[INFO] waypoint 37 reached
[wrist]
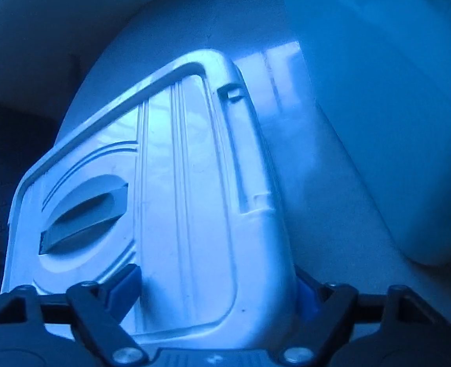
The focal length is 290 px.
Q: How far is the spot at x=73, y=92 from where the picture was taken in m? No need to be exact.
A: 0.67 m, roughly.
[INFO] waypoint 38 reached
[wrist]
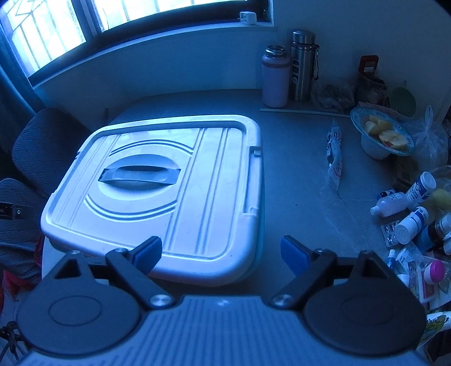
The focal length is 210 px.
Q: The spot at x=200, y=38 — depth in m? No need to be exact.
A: Close to 0.53 m.
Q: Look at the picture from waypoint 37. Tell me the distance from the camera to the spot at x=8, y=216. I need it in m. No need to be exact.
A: 0.50 m, roughly.
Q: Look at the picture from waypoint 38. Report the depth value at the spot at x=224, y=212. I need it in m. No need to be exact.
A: 0.22 m from the camera.
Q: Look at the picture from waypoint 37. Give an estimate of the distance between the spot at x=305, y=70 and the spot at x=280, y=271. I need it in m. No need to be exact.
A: My estimate is 0.23 m.
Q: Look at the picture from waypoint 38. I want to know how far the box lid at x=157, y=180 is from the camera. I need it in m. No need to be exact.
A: Depth: 0.25 m.
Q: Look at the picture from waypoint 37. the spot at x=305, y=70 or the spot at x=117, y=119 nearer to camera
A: The spot at x=117, y=119 is closer to the camera.
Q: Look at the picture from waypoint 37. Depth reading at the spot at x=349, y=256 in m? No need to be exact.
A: 0.17 m, roughly.
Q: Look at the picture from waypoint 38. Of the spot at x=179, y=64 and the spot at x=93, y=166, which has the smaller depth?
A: Closer: the spot at x=93, y=166
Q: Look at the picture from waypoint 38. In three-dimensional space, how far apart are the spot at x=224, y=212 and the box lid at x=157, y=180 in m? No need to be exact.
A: Roughly 0.10 m.
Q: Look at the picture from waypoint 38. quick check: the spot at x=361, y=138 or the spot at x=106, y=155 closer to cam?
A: The spot at x=106, y=155 is nearer.
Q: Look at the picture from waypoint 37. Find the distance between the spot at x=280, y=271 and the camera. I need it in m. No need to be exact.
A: It's roughly 0.11 m from the lens.
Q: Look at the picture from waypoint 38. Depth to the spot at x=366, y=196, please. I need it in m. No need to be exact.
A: About 0.40 m from the camera.
